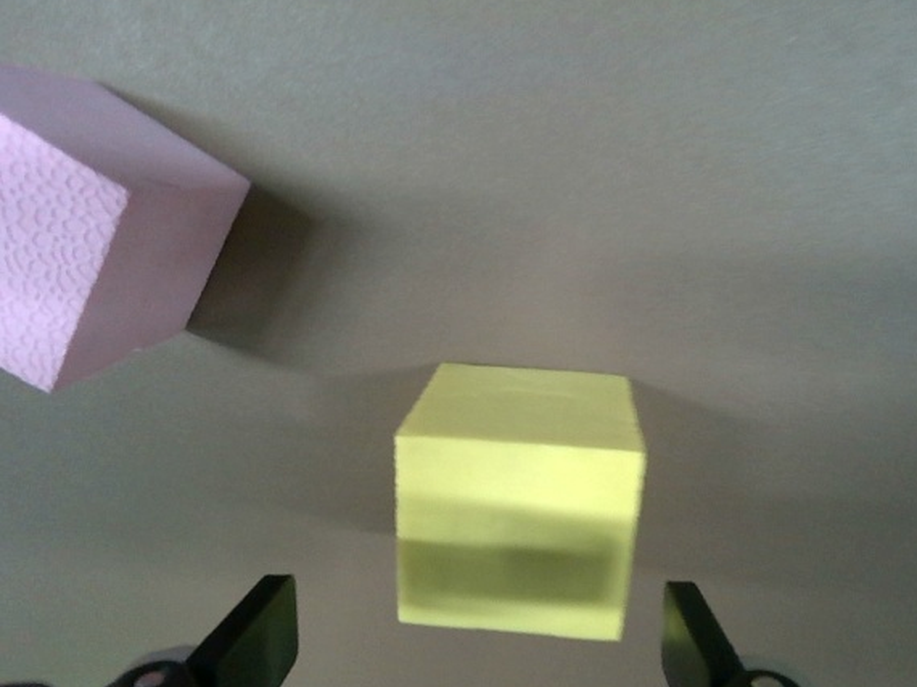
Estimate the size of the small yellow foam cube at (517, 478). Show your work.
Physical size ≈ 8.2 cm
Edges: (504, 631), (528, 368)
Apparent size = √((528 − 504)² + (631 − 368)²) = 264 px
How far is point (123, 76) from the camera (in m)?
0.192
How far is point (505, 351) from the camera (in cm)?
21.2
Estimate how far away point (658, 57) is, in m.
0.179
